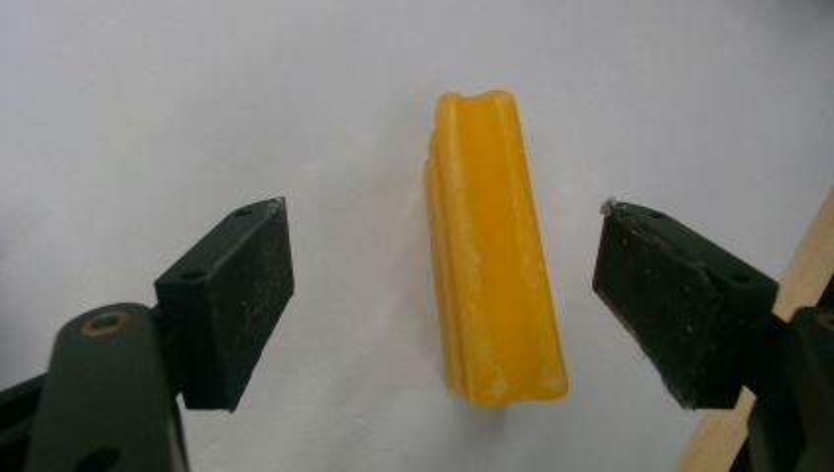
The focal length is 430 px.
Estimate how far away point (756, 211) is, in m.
0.227
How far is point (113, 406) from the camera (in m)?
0.055
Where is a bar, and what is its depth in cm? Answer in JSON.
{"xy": [496, 244], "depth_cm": 14.0}
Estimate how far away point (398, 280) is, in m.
0.206
